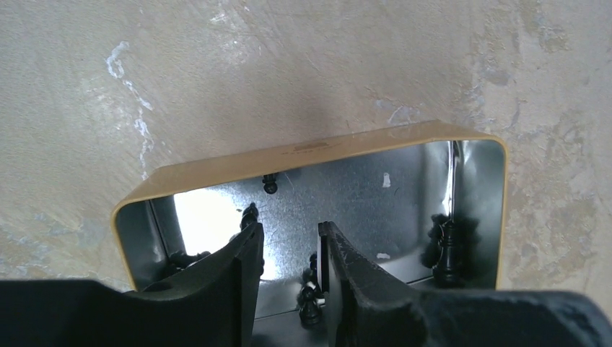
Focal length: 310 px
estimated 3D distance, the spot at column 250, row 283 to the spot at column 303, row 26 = 5 inches.
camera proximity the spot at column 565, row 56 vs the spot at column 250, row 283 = The spot at column 250, row 283.
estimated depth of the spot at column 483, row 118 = 8 inches.
